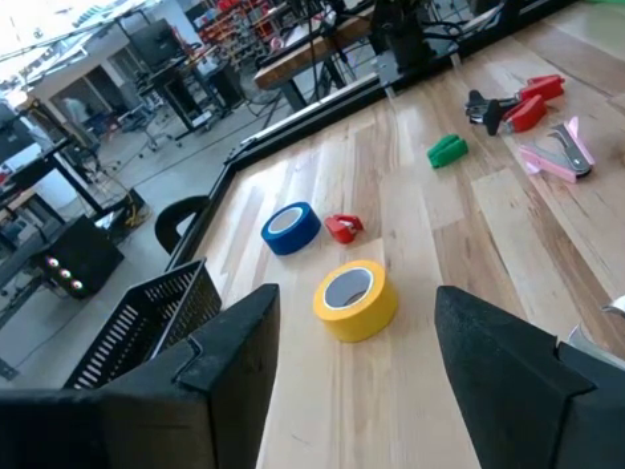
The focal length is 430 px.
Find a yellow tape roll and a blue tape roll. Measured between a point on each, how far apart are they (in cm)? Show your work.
Yellow tape roll: at (354, 294), depth: about 32.0 cm
Blue tape roll: at (292, 226), depth: about 44.7 cm
Gap in the image plane: about 7.8 cm
Depth gap = 44.7 - 32.0 = 12.7 cm
Straight-line distance = sqrt(gap in the image plane^2 + depth gap^2) = sqrt(7.8^2 + 12.7^2) = 14.9 cm
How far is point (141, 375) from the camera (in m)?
0.063
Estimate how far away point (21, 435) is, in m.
0.035
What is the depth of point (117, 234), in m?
3.991
